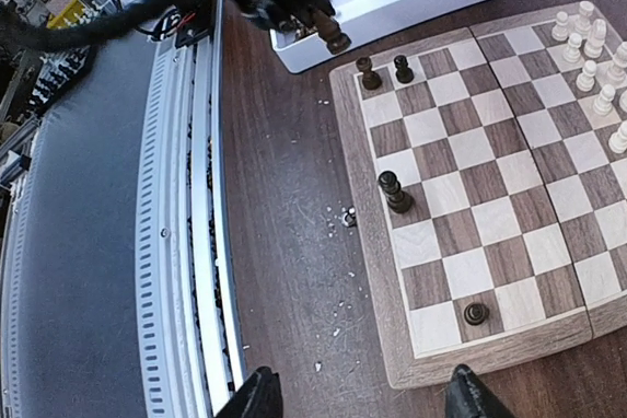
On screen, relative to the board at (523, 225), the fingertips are lower.
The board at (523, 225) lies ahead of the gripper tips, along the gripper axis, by 0.148 m.
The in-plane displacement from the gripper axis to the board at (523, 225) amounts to 0.115 m right and 0.036 m down.
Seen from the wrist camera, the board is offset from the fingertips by 0.115 m right.
